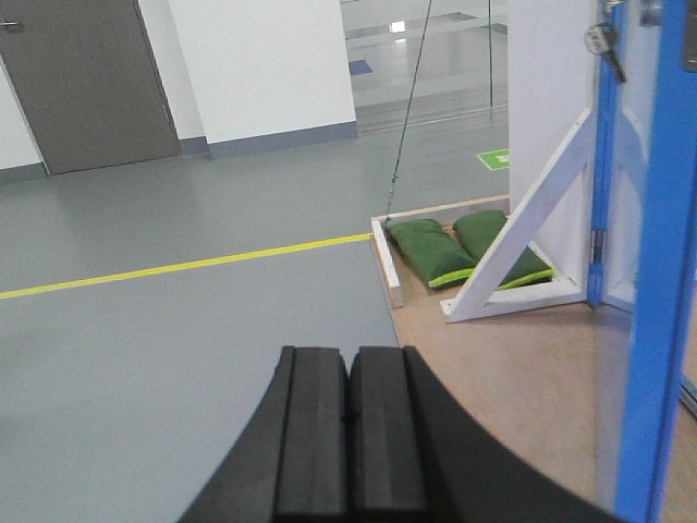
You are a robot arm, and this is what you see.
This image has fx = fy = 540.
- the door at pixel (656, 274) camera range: 54 cm.
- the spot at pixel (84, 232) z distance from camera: 273 cm.
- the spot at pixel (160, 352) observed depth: 171 cm.
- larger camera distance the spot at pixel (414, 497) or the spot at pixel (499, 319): The spot at pixel (499, 319).
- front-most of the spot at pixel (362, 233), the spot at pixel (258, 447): The spot at pixel (258, 447).
